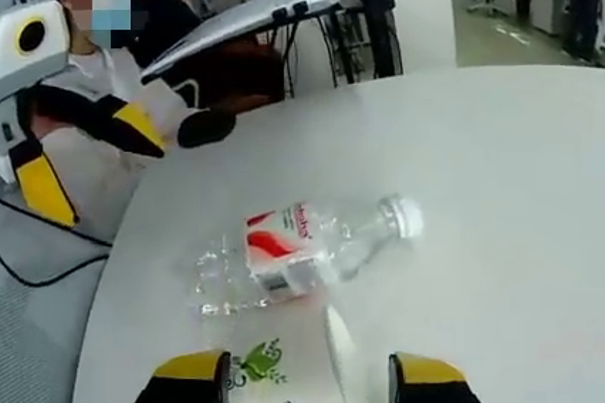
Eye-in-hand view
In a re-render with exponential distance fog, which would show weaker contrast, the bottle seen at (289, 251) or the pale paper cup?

the bottle

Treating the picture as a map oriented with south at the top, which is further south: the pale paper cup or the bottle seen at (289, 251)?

the bottle

